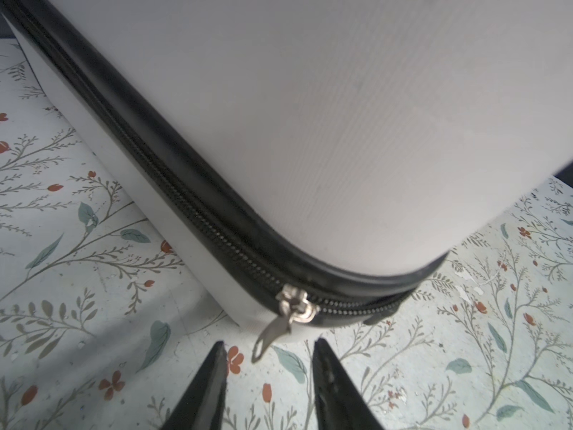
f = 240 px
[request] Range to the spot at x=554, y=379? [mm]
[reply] 230 mm
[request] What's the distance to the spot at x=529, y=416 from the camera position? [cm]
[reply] 20.3 cm
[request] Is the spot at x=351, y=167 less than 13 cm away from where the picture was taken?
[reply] yep
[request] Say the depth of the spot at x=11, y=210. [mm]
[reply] 164 mm
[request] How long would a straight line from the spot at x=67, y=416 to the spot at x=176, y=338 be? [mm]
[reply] 60 mm
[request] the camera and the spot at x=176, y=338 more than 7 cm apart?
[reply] yep
